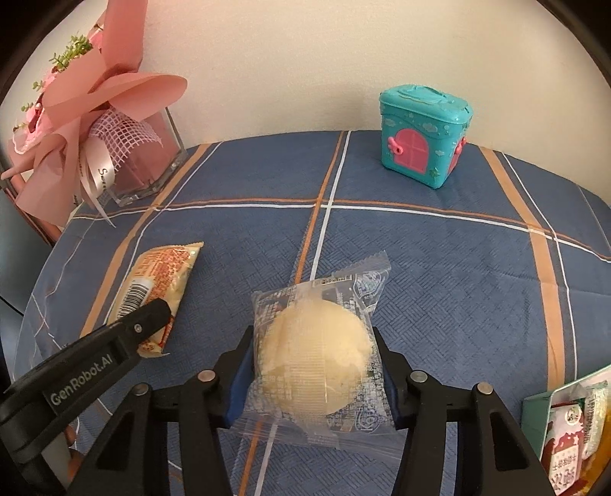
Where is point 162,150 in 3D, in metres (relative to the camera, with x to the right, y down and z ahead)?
(-0.215, -0.174, 0.263)

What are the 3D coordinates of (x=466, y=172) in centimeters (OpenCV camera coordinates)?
(17.4, -10.7, 20.1)

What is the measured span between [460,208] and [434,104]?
9.4cm

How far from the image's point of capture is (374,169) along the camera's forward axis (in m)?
0.215

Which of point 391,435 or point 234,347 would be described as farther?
point 234,347

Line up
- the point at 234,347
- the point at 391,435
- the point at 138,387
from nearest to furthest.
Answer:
1. the point at 138,387
2. the point at 391,435
3. the point at 234,347

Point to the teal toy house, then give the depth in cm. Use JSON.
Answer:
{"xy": [422, 135], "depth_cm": 15.8}

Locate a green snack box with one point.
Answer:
(534,412)

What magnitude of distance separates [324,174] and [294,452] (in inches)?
8.98

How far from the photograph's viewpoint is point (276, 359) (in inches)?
3.51

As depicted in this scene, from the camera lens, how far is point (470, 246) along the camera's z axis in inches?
5.91

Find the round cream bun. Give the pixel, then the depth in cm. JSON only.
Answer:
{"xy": [315, 353], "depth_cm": 8.8}

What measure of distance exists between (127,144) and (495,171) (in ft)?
1.359

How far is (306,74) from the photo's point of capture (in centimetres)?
22.1

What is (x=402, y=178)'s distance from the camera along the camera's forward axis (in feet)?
0.667

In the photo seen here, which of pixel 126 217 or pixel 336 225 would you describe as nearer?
pixel 336 225

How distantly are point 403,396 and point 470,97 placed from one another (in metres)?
0.335

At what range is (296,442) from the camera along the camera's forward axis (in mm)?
104

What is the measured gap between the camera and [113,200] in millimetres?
301

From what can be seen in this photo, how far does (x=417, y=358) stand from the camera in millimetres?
119
